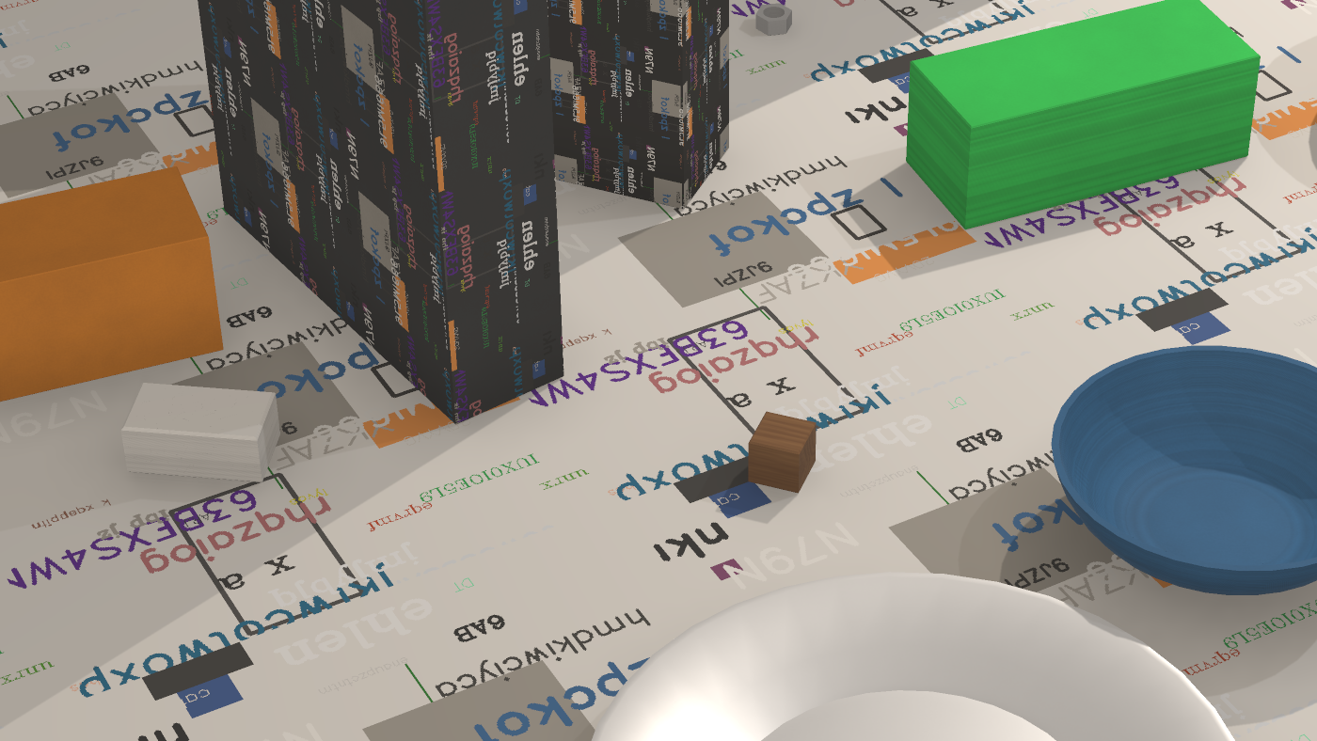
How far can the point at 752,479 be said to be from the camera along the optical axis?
121.8 cm

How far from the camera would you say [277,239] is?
1.337 meters

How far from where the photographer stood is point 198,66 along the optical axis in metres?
1.477

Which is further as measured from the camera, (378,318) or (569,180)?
(569,180)

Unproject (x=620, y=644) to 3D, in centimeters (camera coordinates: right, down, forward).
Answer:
(-1.5, 10.5, 114.5)

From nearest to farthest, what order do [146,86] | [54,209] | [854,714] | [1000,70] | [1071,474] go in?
[854,714] < [1071,474] < [54,209] < [1000,70] < [146,86]

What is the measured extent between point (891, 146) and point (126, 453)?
0.402m

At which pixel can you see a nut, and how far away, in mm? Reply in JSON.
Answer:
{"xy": [773, 19], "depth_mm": 1487}

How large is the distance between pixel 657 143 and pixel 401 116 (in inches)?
7.97

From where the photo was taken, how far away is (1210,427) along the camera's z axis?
1.222m

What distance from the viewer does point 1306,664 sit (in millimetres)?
1131

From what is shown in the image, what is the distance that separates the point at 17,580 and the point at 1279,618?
49.2cm

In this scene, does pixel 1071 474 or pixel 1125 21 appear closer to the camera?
pixel 1071 474

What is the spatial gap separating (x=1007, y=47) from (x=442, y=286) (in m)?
0.318

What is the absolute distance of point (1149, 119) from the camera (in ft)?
4.468

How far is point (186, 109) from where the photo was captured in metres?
1.446

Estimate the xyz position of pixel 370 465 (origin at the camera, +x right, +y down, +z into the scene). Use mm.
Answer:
(-118, 39, 1232)

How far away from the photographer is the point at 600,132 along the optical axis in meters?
1.366
